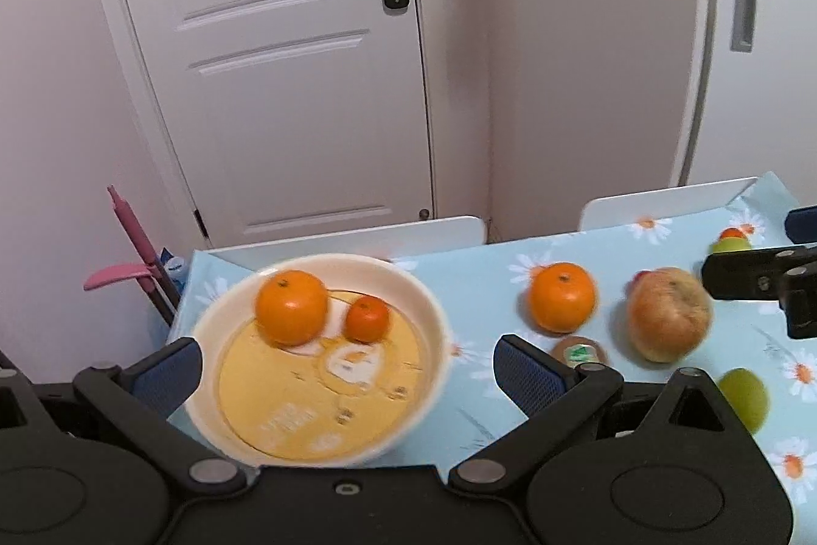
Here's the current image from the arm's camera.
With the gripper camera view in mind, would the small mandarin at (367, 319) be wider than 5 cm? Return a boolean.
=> false
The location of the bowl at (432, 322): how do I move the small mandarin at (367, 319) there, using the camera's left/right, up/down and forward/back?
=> 4.9 cm to the right; 0.2 cm down; 0.8 cm back
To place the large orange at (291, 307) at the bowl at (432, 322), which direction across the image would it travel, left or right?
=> right
